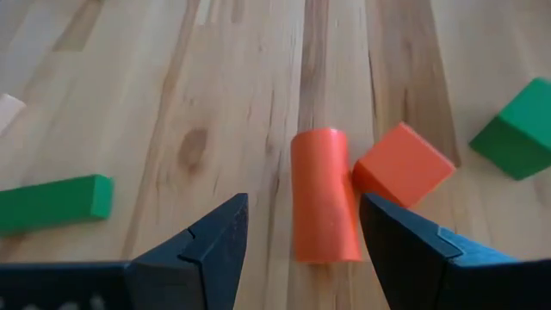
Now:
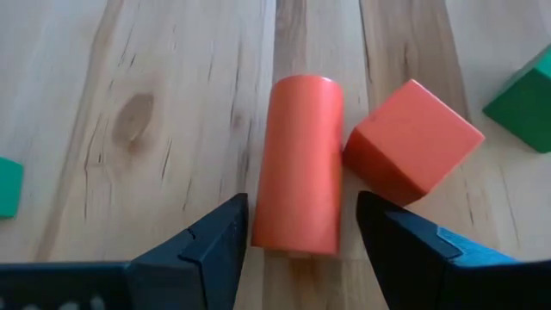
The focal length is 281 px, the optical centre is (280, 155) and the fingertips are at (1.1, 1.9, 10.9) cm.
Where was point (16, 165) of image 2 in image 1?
[108, 180]
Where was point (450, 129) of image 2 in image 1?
[429, 161]
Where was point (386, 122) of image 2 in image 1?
[379, 156]
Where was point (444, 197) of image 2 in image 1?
[430, 213]
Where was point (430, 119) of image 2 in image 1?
[413, 153]
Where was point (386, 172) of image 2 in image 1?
[381, 193]
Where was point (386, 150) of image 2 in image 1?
[379, 177]
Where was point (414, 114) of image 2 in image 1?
[401, 149]
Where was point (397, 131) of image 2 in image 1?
[388, 162]
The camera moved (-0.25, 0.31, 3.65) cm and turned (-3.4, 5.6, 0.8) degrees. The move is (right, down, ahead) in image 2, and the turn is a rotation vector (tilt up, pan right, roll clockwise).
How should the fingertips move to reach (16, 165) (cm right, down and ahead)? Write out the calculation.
Same point in image 1: (108, 180)
Lens distortion: small
Corrected for the turn = (108, 180) rotated by (3.4, -5.6, -0.8) degrees = (69, 167)
Parallax in x = 69 − 16 = 53 px
Pixels from centre = 69 − 280 = -211 px
Depth = (focal length × move right − pixels from centre × move ahead) / parallax = (281 × (-0.25) − (-211) × 3.65) / 53 = (-70.25 − (-770.15)) / 53 = 699.9 / 53 = 13.2 cm
Right of the camera ≈ -12.6 cm
Down from the camera ≈ 0.5 cm
From the fingertips = (right, down, depth) − fingertips = (-12.6, 0.5, 13.2) − (1.1, 1.9, 10.9) = (-13.7, -1.4, 2.3) cm
Between the fingers? no
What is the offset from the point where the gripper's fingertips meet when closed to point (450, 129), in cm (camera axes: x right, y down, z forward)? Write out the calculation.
Same point in image 1: (429, 161)
Lens distortion: small
Corrected for the turn = (429, 161) rotated by (3.4, -5.6, -0.8) degrees = (395, 143)
Parallax in x = 395 − 450 = -55 px
Pixels from centre = 395 − 280 = 115 px
Depth = (focal length × move right − pixels from centre × move ahead) / parallax = (281 × (-0.25) − 115 × 3.65) / (-55) = (-70.25 − 419.75) / (-55) = -490 / (-55) = 8.9 cm
Right of the camera = (x − centre x) × depth / focal length = (450 − 280) × 8.9 / 281 = 5.4 cm
Down from the camera = (y − centre y) × depth / focal length = (129 − 155) × 8.9 / 281 = -0.8 cm
From the fingertips = (right, down, depth) − fingertips = (5.4, -0.8, 8.9) − (1.1, 1.9, 10.9) = (4.3, -2.7, -2.0) cm
Between the fingers? no
